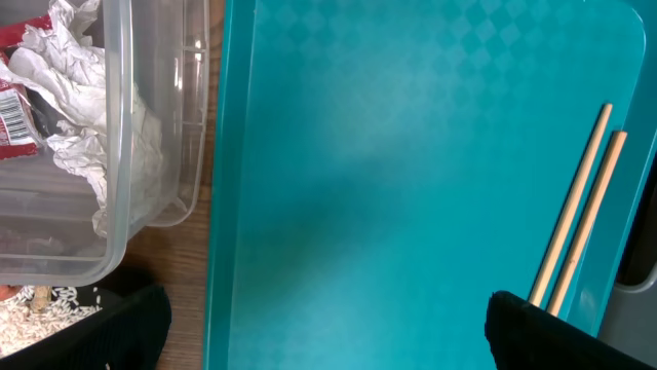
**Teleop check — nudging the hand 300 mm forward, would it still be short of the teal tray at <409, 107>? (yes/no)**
no

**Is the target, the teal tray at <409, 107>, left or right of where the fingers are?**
right

